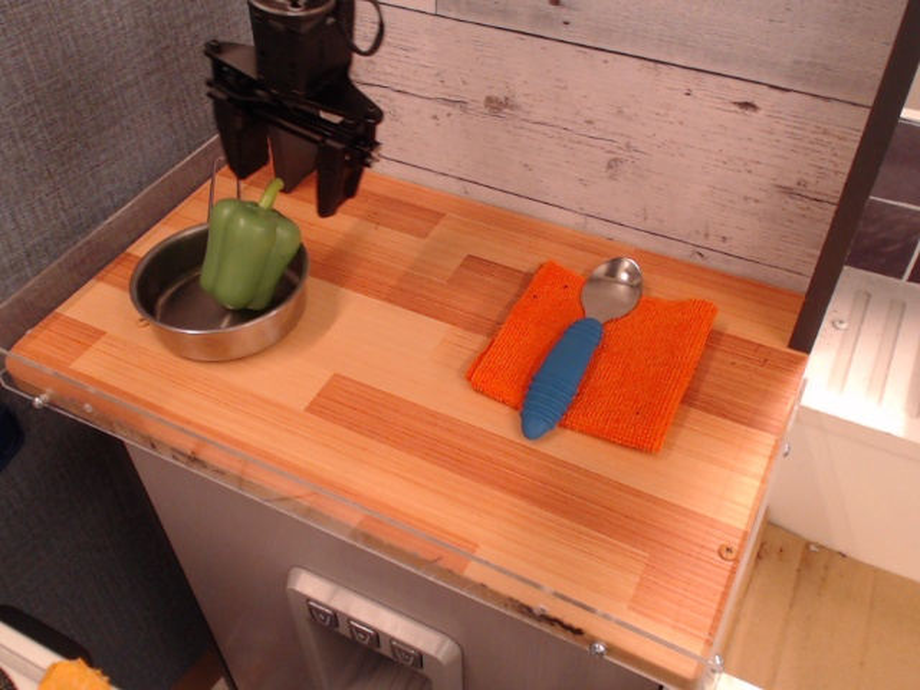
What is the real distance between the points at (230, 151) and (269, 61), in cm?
6.8
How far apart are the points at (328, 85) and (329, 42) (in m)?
0.02
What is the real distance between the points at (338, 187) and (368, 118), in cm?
4.3
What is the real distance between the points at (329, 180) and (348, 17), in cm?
7.9
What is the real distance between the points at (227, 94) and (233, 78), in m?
0.01
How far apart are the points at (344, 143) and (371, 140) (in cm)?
1.4
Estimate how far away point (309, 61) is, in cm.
41.2
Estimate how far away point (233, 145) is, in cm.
46.1
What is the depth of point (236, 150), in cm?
46.2
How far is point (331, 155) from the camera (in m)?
0.43
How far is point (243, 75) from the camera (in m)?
0.43
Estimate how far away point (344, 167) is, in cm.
43.3
